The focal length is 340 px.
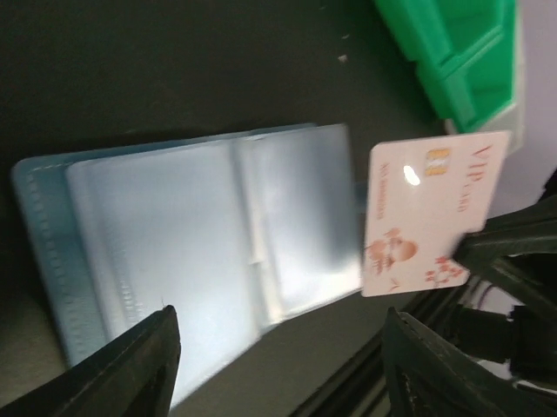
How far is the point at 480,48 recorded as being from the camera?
1.020 feet

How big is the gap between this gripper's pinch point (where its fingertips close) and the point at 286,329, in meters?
0.108

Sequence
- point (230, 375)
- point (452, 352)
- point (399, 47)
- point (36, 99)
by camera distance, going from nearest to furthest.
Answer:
point (452, 352) < point (36, 99) < point (230, 375) < point (399, 47)

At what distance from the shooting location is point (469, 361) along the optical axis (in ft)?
0.205

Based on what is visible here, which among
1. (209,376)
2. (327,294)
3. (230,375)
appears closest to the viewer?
(209,376)

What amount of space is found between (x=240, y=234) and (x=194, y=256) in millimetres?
26

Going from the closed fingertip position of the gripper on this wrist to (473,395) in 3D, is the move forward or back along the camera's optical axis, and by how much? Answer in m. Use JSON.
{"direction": "back", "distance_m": 0.042}

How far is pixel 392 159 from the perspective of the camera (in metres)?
0.132

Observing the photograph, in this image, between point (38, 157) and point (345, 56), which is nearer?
point (38, 157)

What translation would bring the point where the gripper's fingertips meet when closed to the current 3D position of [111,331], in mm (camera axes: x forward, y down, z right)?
(19, 8, -57)

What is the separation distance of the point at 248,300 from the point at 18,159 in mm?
102

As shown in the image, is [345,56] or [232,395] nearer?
[232,395]

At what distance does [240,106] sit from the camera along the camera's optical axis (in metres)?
0.169

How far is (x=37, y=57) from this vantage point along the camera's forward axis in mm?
104

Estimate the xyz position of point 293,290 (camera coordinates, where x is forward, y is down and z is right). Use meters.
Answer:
(0.176, 0.041, 0.007)

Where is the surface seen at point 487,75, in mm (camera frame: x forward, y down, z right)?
(410, -165, 252)

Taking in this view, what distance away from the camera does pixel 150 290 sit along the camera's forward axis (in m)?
0.121

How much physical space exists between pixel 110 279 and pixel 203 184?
49 millimetres

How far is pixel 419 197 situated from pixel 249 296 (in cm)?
8.6

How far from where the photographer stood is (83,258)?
0.108 meters

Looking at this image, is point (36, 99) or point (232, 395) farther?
point (232, 395)

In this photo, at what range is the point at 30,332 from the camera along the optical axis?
103 mm

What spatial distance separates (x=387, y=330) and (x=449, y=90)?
32.5 centimetres

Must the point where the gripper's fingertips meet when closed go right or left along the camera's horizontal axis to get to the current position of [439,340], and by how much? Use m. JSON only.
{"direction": "right", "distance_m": 0.033}

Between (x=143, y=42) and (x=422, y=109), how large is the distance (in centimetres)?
33.2

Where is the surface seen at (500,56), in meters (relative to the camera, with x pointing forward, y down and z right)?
(0.409, -0.187, 0.268)

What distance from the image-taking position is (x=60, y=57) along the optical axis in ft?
0.356
